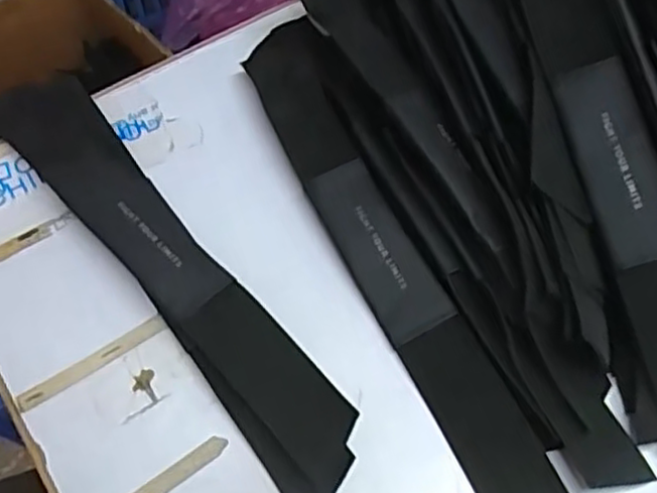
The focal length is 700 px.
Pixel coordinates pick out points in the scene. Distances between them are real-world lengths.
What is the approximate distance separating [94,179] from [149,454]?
152 mm

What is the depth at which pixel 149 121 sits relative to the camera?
1.429 feet

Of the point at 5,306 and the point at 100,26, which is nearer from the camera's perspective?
the point at 5,306

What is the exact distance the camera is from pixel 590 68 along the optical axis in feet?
1.191

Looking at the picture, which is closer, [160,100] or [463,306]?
[463,306]

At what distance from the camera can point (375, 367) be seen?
368 millimetres

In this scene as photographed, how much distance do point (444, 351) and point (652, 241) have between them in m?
0.115

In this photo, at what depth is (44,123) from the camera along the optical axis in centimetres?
42.8

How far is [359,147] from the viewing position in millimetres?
398

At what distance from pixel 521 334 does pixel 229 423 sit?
0.499 feet

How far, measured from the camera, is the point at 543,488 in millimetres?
339

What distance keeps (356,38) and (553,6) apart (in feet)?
0.394

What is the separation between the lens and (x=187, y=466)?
0.343 metres

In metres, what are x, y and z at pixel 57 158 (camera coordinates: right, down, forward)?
(-0.157, -0.051, 0.404)

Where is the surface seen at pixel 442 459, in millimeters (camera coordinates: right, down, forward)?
(55, 103, 345)

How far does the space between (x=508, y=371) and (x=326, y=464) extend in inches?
4.00

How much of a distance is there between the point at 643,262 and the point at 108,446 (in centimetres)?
27.6

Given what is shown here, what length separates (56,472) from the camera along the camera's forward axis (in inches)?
13.33

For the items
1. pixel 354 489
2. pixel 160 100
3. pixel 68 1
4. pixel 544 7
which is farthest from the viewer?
pixel 68 1

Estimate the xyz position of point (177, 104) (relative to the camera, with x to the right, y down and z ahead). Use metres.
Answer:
(-0.095, -0.089, 0.438)

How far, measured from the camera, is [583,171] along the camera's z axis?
358 mm

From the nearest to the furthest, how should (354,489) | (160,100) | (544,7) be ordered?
(354,489) → (544,7) → (160,100)

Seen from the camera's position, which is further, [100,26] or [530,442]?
[100,26]
